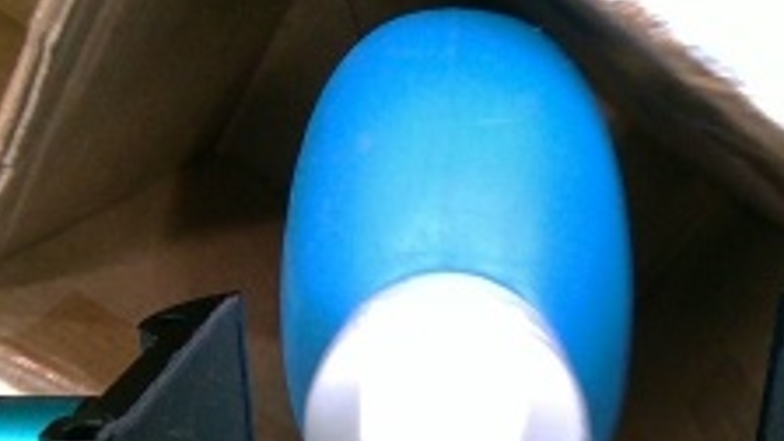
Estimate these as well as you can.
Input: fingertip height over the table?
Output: Roughly 173 mm.
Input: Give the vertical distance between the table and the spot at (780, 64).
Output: Roughly 0 mm.
